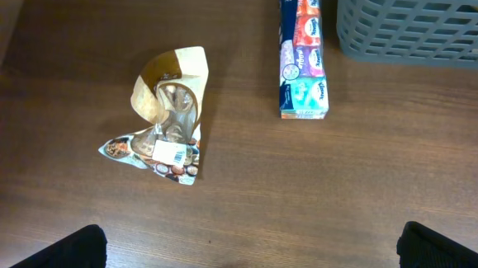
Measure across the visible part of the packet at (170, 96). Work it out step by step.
True size: about 19.8 cm
Edges: (145, 168), (188, 48)
Size in the image = sqrt((188 - 145)^2 + (168 - 48)^2) = 127 px
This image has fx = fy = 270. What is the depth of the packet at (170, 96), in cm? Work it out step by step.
Distance from the camera = focal length * true size / size in the image = 270 * 19.8 / 127 = 42.1 cm
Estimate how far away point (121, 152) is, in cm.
40.3
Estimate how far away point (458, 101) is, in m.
0.442
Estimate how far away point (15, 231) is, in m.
0.438
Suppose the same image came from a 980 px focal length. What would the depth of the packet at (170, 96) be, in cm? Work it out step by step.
Distance from the camera = focal length * true size / size in the image = 980 * 19.8 / 127 = 152.8 cm
